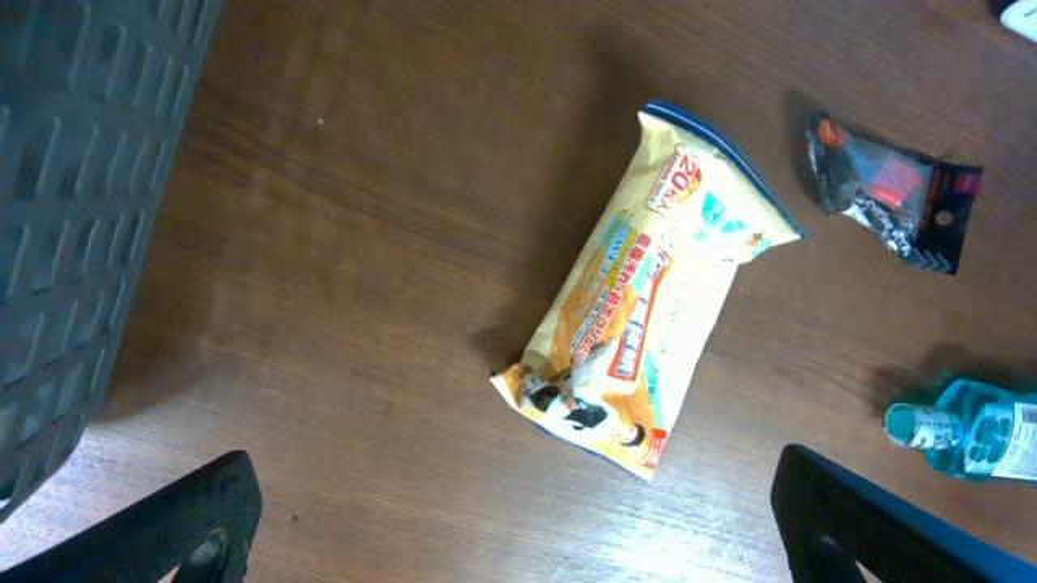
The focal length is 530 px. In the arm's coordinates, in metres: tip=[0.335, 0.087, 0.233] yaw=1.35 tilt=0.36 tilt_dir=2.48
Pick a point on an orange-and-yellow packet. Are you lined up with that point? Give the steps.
Orange-and-yellow packet: at (600, 379)
Going straight down, the gripper lands at: (459, 294)
Gap right in the image ≈ 0.076 m
Gap up in the image ≈ -0.042 m
Image right, in the arm's axes = (cos(yaw), sin(yaw)) = (cos(1.35), sin(1.35)) = (0.219, 0.976)
Image up, in the arm's axes = (-sin(yaw), cos(yaw)) = (-0.976, 0.219)
Move = gap right × image right + gap up × image up = 0.076 × (0.219, 0.976) + (-0.042) × (-0.976, 0.219) = (0.058, 0.065) m
Goal = tip + move = (0.335, 0.087) + (0.058, 0.065) = (0.393, 0.152) m
Distance to move = √(0.058² + 0.065²) = 0.087 m
Lined up (within 0.02 m)? 0.087 ≥ 0.02, so no
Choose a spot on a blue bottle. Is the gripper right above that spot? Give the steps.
Blue bottle: at (974, 431)
Going straight down, the gripper lands at: (459, 294)
Gap right in the image ≈ 0.358 m
Gap up in the image ≈ -0.099 m
Image right, in the arm's axes = (cos(yaw), sin(yaw)) = (cos(1.35), sin(1.35)) = (0.219, 0.976)
Image up, in the arm's axes = (-sin(yaw), cos(yaw)) = (-0.976, 0.219)
Move = gap right × image right + gap up × image up = 0.358 × (0.219, 0.976) + (-0.099) × (-0.976, 0.219) = (0.175, 0.328) m
Goal = tip + move = (0.335, 0.087) + (0.175, 0.328) = (0.510, 0.415) m
Distance to move = √(0.175² + 0.328²) = 0.372 m
Lined up (within 0.02 m)? 0.372 ≥ 0.02, so no
